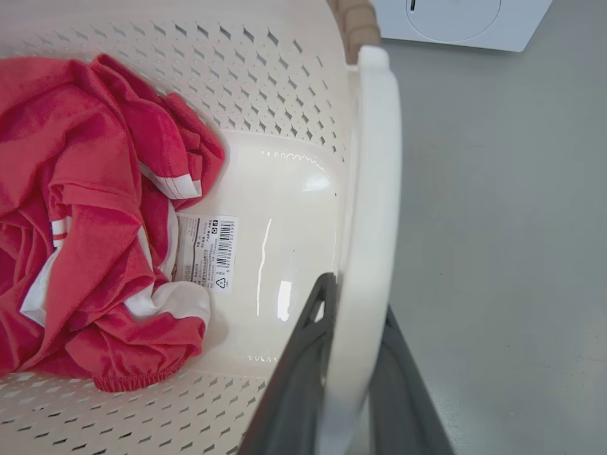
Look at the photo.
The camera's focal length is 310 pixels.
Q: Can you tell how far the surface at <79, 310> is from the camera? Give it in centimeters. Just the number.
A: 18.5
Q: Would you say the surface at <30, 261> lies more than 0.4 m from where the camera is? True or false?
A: False.
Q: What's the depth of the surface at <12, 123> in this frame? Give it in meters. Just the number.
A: 0.175
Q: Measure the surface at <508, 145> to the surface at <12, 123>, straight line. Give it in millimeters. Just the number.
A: 298
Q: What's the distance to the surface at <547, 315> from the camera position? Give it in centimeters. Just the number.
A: 18.4
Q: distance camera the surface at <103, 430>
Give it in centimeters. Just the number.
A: 16.4
